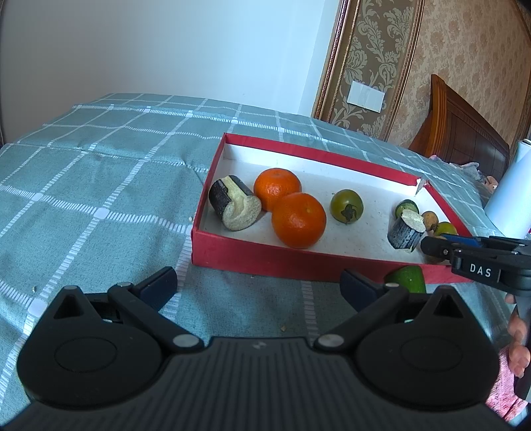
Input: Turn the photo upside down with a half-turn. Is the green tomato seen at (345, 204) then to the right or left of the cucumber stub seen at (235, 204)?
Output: Left.
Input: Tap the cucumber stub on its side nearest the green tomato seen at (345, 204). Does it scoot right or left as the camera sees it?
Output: Left.
